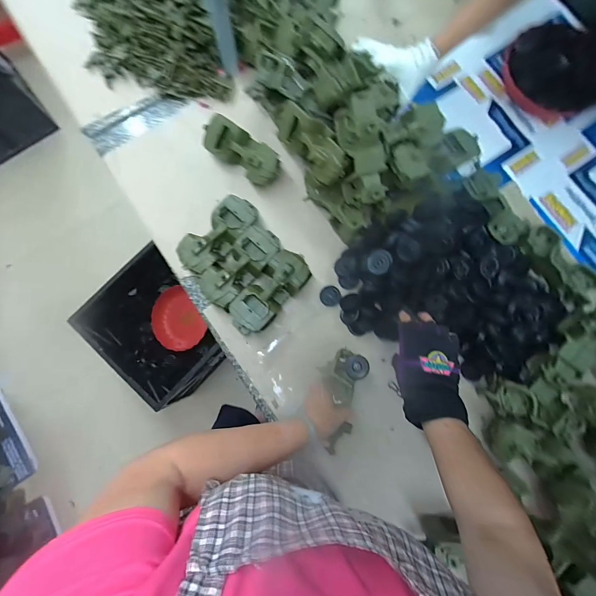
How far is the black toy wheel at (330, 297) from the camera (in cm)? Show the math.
Edge pixels: (319, 296), (342, 296)
Actual size ≈ 4.9 cm
Apparent size = 342 − 319 = 23 px
Focal length ≈ 310 px
Distance = focal length × actual size / apparent size = 310 × 4.9 / 23 = 66.0 cm
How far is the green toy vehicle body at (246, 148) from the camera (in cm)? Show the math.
Edge pixels: (205, 125), (278, 177)
Actual size ≈ 19.6 cm
Apparent size = √((278 − 205)² + (177 − 125)²) = 90 px
Distance = focal length × actual size / apparent size = 310 × 19.6 / 90 = 67.5 cm
